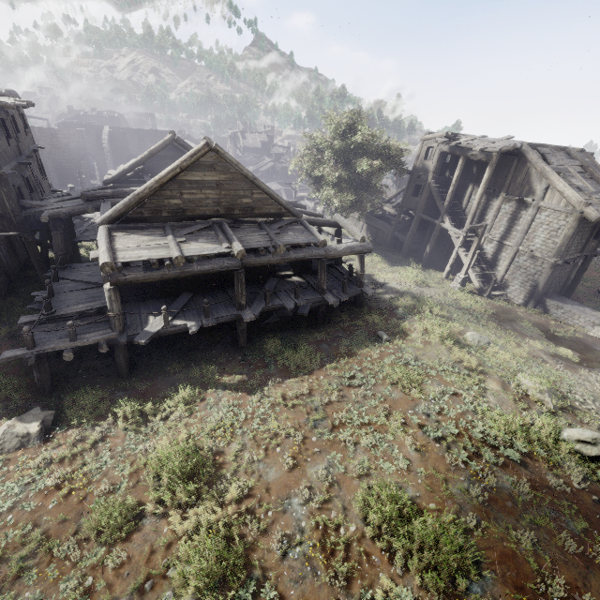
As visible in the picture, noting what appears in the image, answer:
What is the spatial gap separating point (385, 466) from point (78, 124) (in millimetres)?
60934

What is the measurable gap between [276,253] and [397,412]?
757 cm

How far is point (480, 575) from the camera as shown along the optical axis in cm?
586

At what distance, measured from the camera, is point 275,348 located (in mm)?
13281

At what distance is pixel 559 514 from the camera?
22.9 feet

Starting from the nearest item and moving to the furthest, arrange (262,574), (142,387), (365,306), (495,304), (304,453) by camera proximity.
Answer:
(262,574), (304,453), (142,387), (365,306), (495,304)

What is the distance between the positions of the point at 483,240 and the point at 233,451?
22.7 meters

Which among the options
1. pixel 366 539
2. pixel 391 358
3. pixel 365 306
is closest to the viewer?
pixel 366 539

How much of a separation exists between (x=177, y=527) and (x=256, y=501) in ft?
5.95

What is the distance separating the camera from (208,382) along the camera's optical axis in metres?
11.4

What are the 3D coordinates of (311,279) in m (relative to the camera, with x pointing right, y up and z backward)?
(0.62, 1.07, -15.91)

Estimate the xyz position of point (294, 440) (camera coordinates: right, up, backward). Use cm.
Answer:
(-15, -419, -898)

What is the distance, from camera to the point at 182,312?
40.3 feet

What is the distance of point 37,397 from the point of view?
32.9 ft

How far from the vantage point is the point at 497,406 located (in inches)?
398

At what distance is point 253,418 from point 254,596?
14.6ft

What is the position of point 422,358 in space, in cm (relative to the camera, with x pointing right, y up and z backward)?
(497, -238, -1220)

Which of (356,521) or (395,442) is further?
(395,442)

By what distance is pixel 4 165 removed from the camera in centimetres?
1359

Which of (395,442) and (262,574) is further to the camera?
(395,442)

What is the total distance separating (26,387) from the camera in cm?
1050

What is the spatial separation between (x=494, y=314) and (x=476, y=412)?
36.4 feet

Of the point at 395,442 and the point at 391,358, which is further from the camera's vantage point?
the point at 391,358
